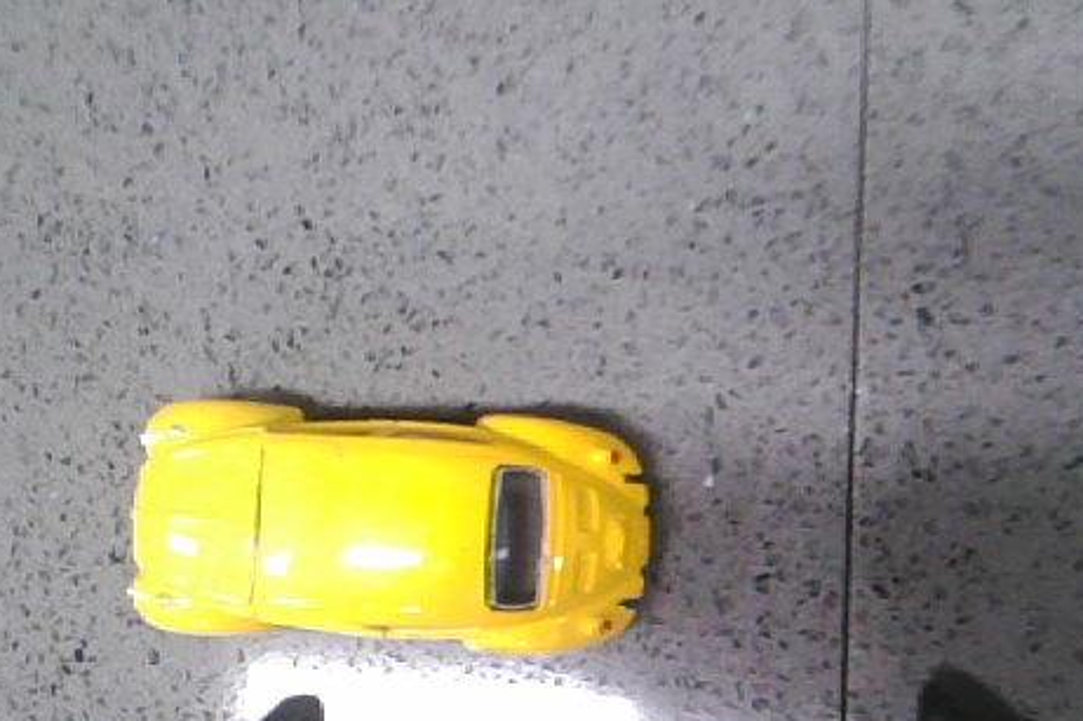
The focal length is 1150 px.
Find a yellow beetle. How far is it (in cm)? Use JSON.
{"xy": [393, 529], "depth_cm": 20.8}
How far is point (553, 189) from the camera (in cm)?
24.5
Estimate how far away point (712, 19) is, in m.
0.242
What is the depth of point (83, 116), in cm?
26.4
